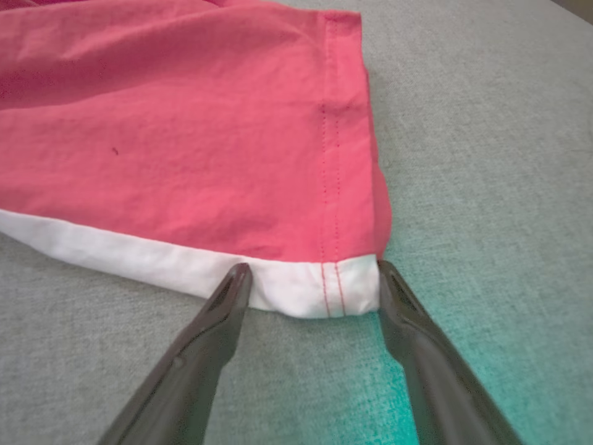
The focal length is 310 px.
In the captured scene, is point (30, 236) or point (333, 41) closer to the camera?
point (30, 236)

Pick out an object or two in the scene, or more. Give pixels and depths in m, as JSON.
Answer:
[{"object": "garment", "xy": [159, 135], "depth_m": 0.120}]

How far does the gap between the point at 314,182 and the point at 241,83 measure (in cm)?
5.7

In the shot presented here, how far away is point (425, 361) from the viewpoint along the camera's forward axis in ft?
0.22

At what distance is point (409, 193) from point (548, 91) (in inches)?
4.76

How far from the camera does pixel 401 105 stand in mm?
153

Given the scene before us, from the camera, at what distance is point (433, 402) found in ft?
0.20

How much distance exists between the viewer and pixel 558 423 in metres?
0.08

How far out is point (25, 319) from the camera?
9.7 centimetres

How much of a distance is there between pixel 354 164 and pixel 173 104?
76 millimetres

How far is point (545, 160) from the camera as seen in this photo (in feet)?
0.44

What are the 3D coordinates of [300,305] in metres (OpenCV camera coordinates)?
(0.001, 0.027, 0.097)

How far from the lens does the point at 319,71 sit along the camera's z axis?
0.13 metres

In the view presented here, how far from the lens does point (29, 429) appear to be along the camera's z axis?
0.08 m

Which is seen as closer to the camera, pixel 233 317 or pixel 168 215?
pixel 233 317

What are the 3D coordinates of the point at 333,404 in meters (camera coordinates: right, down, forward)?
(0.011, 0.054, 0.086)

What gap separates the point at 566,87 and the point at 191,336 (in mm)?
231

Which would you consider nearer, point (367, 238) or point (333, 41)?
point (367, 238)
